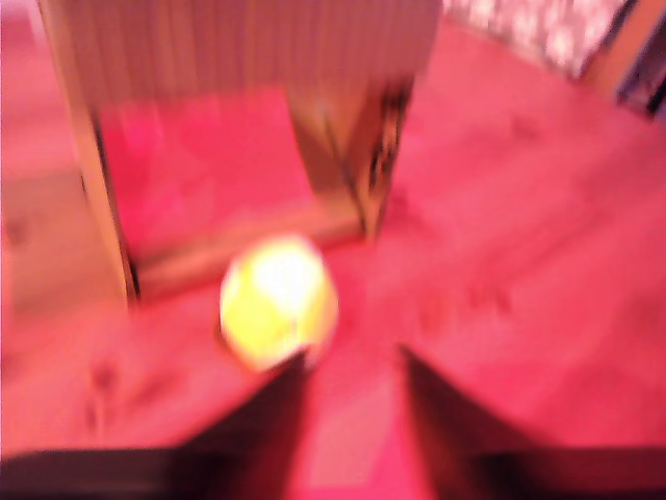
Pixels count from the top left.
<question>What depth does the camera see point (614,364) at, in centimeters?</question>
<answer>25.4 cm from the camera.</answer>
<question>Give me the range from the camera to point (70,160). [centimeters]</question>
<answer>About 31.6 cm.</answer>
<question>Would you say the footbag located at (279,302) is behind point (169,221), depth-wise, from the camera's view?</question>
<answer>Nope</answer>
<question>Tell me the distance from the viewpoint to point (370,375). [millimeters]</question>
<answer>Around 229 mm.</answer>
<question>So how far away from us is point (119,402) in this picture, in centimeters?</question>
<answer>Approximately 20.3 cm.</answer>
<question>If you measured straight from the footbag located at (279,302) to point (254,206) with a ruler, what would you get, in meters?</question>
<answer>Just about 0.100 m.</answer>
